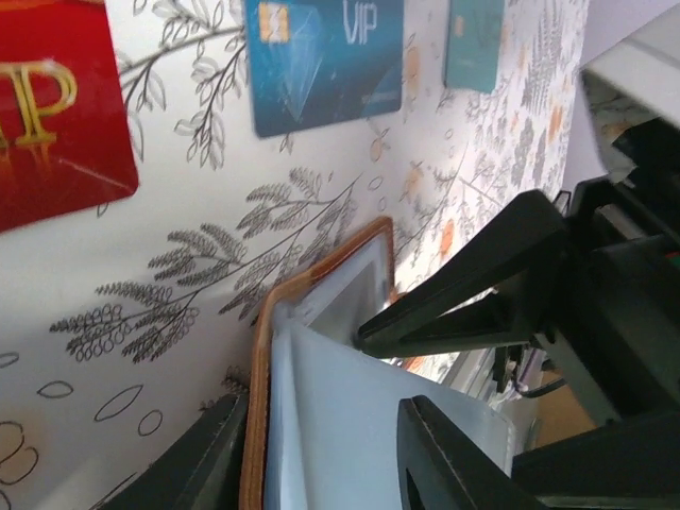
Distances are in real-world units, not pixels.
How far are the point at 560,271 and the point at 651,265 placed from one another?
3.3 centimetres

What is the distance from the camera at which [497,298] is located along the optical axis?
0.19 metres

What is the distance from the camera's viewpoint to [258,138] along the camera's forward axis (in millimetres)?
116

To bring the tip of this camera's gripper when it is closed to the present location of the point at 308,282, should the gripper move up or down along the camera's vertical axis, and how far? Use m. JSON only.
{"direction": "up", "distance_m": 0.026}

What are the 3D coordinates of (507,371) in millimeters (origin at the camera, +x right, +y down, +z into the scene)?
(162, 113, 455)

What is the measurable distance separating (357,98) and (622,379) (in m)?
0.13

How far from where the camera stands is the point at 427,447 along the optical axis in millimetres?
73

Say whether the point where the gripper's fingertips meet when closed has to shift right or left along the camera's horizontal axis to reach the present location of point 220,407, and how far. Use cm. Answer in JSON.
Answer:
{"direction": "left", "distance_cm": 1.9}

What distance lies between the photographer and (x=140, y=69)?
0.09 metres

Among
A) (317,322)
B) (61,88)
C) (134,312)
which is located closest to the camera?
(61,88)

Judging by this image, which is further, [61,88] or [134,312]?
[134,312]

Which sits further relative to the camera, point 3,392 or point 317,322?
point 317,322

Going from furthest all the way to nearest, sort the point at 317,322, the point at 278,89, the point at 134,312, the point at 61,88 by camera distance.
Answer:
1. the point at 317,322
2. the point at 278,89
3. the point at 134,312
4. the point at 61,88

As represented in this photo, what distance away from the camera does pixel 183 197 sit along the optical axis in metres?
0.10

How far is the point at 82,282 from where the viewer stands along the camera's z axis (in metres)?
0.08

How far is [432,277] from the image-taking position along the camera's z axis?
15.6 centimetres

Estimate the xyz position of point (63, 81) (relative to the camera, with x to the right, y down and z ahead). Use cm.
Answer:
(-4.5, -2.8, 7.2)

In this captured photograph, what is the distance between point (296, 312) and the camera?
5.34 inches

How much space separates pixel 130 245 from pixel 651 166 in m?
0.12

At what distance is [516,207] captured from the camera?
0.510 ft

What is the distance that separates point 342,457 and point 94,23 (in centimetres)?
10.3

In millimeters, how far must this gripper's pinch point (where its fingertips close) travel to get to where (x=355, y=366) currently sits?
31

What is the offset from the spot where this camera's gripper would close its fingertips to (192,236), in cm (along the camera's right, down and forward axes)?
(-3.1, -3.8, 0.8)

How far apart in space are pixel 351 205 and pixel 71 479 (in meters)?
0.11

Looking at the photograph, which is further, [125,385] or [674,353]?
[674,353]

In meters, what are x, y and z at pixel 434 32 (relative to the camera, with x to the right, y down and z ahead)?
(0.040, -0.094, 0.196)

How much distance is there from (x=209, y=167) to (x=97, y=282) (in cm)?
3.5
